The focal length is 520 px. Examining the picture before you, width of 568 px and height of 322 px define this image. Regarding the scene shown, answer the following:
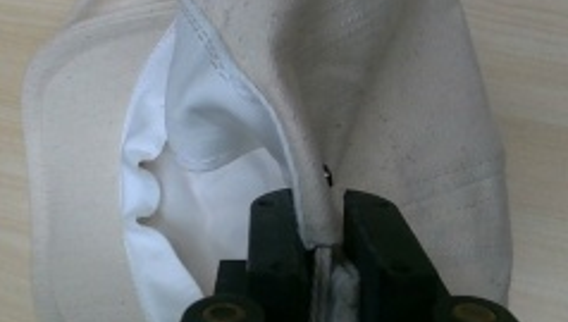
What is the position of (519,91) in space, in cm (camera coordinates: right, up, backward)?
(11.0, 3.2, -24.8)

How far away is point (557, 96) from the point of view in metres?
0.245

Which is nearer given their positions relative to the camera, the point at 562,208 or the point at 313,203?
the point at 313,203

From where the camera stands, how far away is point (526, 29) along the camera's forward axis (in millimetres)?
245

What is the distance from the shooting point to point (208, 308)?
71 millimetres

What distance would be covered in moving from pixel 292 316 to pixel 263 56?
0.047 m

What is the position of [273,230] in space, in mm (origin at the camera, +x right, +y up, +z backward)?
(-2, -12, -91)

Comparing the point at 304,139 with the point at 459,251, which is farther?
the point at 459,251

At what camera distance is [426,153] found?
0.150 meters

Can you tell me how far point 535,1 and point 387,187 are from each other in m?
0.154

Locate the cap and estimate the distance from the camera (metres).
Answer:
[268,70], 0.096 metres

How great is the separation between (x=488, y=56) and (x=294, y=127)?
0.611ft

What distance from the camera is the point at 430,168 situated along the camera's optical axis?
0.150 metres

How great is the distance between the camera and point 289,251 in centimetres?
8.3

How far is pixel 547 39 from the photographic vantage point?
0.799 ft

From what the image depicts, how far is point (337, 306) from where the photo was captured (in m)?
0.086
